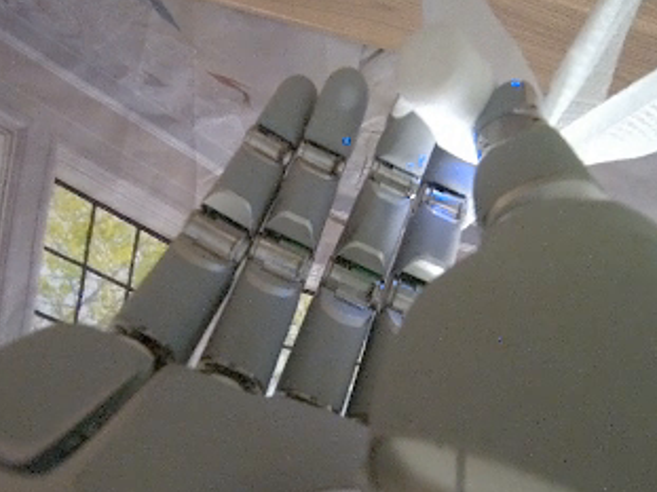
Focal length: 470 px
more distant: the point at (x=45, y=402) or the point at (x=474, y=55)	The point at (x=474, y=55).
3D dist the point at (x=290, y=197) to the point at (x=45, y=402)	7 cm.
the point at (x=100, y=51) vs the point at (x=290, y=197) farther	The point at (x=100, y=51).
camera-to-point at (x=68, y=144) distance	55 cm.
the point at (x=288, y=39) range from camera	58 cm.
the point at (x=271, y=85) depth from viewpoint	57 cm.
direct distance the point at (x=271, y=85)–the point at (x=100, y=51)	20 cm.
